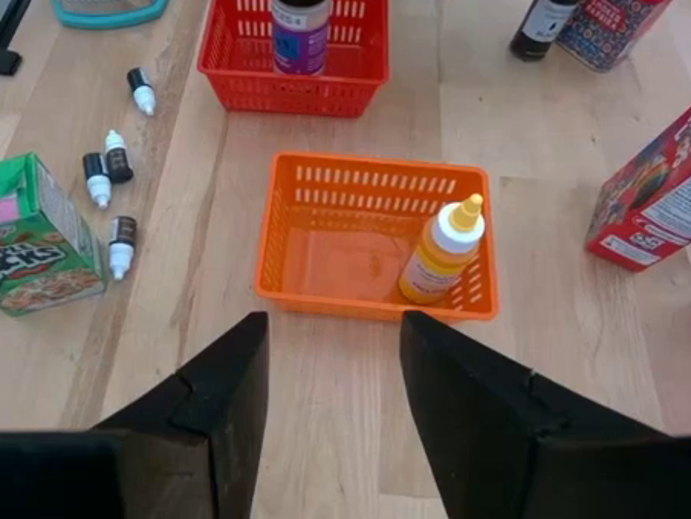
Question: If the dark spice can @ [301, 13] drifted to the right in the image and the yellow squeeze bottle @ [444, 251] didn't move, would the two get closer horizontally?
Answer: Yes.

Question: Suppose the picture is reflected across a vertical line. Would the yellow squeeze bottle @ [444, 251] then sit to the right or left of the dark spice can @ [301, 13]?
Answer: Left.

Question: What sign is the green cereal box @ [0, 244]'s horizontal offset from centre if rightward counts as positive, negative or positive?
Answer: Negative.

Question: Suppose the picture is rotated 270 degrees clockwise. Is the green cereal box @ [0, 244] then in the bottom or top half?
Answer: Bottom.

